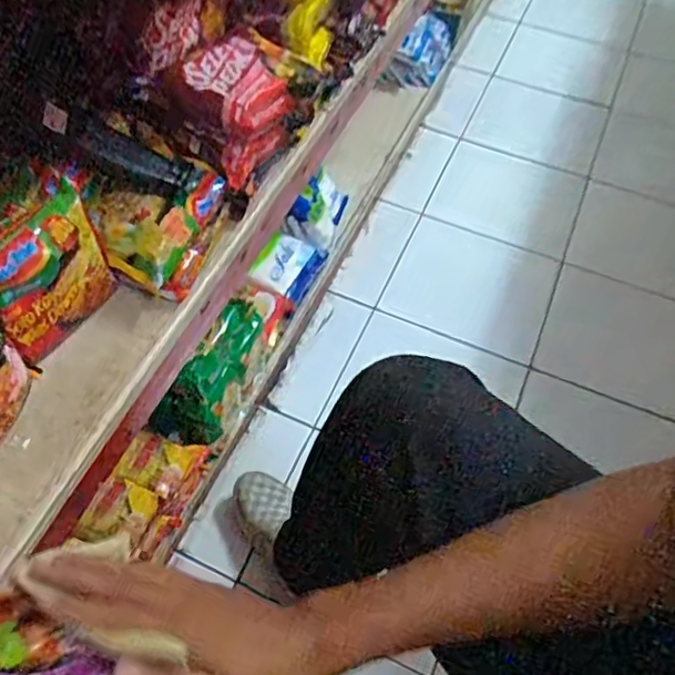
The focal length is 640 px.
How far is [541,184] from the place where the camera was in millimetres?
1691

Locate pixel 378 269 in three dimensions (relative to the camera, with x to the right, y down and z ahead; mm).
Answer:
(79, -145, 1526)

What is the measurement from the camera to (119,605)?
33.9cm

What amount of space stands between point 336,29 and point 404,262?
657 mm

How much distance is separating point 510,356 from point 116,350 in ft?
3.026

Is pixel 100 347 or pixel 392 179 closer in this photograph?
pixel 100 347

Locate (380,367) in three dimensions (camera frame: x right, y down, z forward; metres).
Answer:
(0.034, 0.029, 0.577)

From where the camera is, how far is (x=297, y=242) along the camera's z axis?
119.7 cm

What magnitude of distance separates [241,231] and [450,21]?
1270 mm

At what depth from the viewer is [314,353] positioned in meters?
1.202

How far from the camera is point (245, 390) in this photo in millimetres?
1000

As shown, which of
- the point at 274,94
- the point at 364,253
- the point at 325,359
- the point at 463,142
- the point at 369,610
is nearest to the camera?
the point at 369,610

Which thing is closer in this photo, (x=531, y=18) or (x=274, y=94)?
(x=274, y=94)

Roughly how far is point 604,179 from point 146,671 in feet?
5.461

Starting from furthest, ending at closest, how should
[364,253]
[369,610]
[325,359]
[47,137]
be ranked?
[364,253], [325,359], [47,137], [369,610]

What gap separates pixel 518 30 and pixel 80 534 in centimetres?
189.3

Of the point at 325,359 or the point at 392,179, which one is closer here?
the point at 325,359

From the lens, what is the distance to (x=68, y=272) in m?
0.508

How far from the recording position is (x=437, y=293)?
1380 mm

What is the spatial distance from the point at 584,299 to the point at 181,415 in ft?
3.315

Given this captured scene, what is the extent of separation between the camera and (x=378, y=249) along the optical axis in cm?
152.1

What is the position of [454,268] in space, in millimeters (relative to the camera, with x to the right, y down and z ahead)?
(228, -132, 1424)

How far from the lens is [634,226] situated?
5.660 ft
